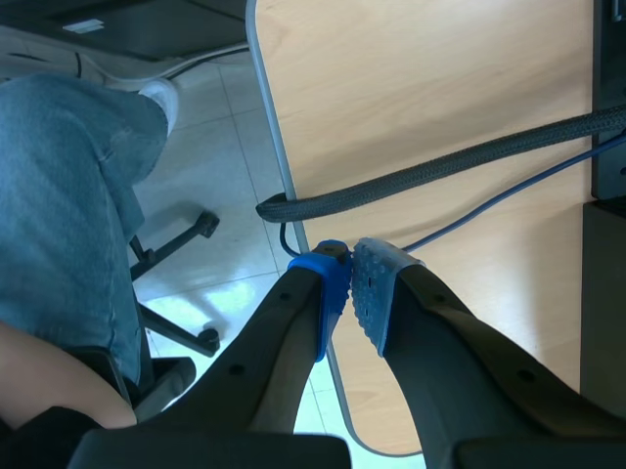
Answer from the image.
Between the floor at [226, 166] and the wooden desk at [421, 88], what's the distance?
About 804 mm, straight-line.
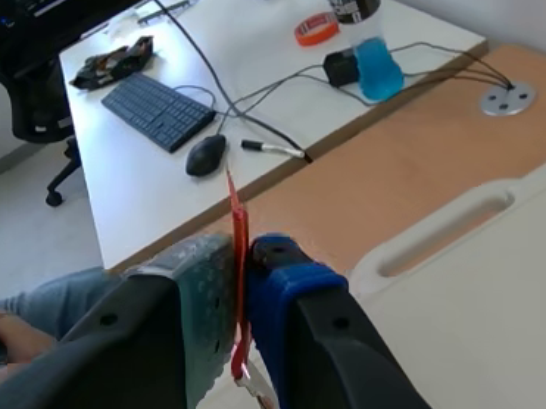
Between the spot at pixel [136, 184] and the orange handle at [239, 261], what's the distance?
About 934 mm, straight-line.
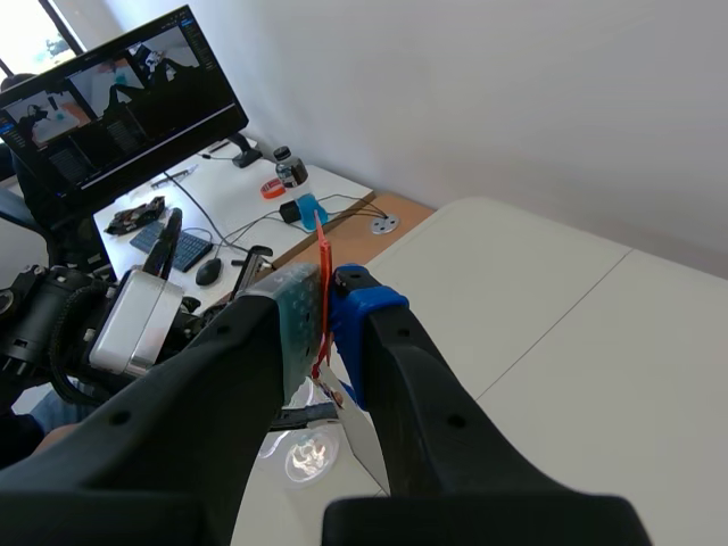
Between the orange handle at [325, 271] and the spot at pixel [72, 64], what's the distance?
About 1406 mm, straight-line.
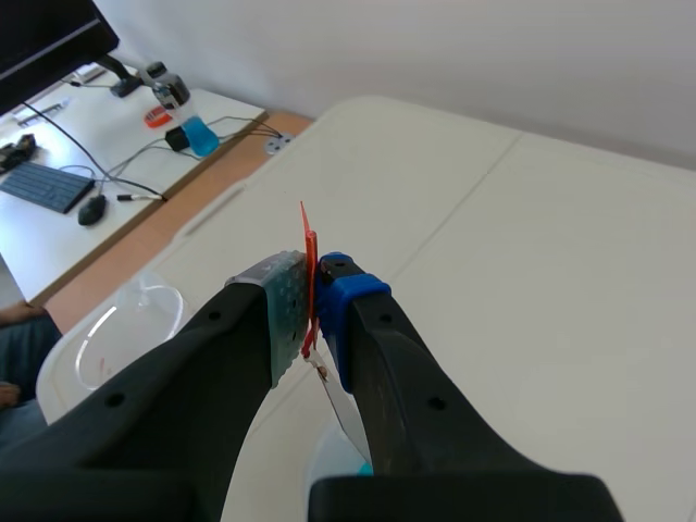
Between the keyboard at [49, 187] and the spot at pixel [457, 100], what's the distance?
About 1099 mm, straight-line.
